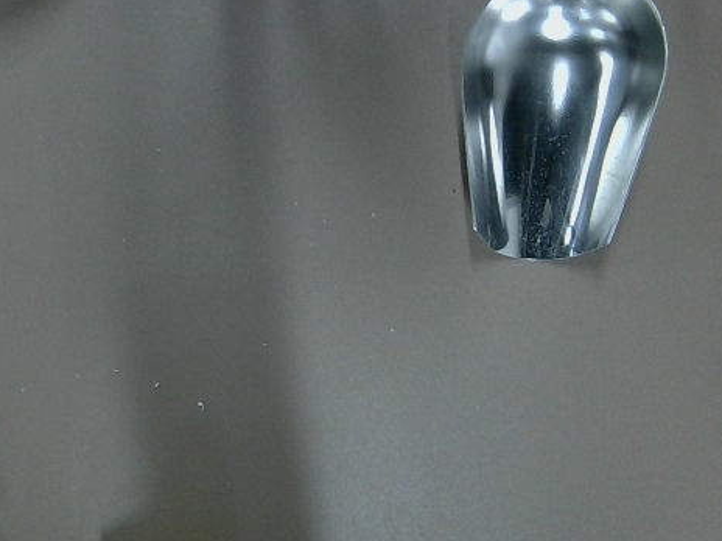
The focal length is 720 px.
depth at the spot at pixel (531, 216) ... 37.3 cm.
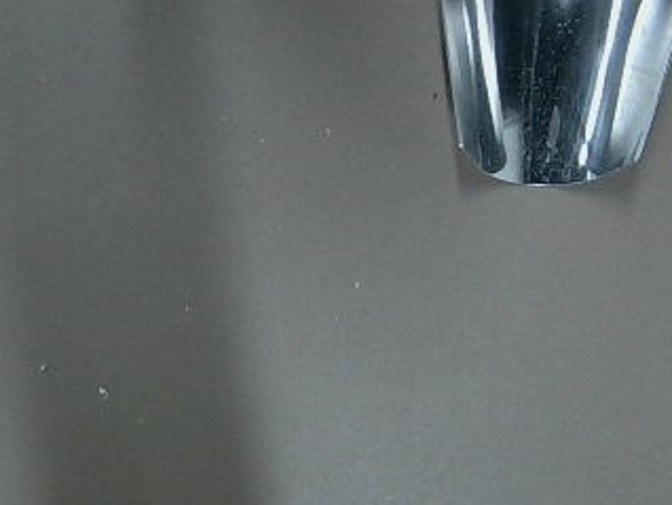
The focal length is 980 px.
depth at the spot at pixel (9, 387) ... 40.5 cm.
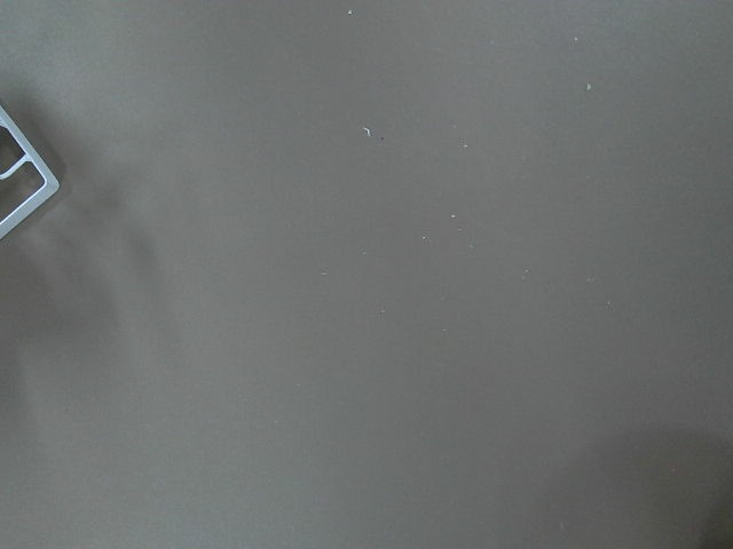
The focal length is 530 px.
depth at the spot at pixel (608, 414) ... 36.2 cm.
